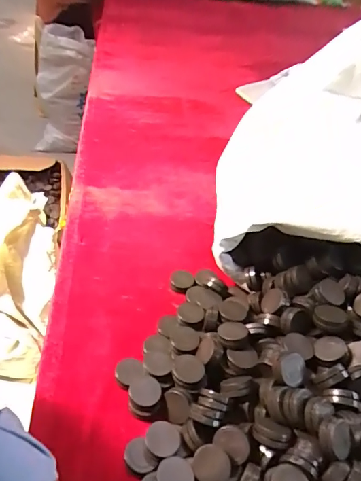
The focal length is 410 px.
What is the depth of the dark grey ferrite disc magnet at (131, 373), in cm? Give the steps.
Opposite edges: (116, 382), (141, 361)
Actual span ≈ 3.5 cm
Span in the image = sqrt((141 - 116)^2 + (382 - 361)^2) = 33 px
Depth = focal length * actual span / span in the image = 410 * 3.5 / 33 = 43.5 cm
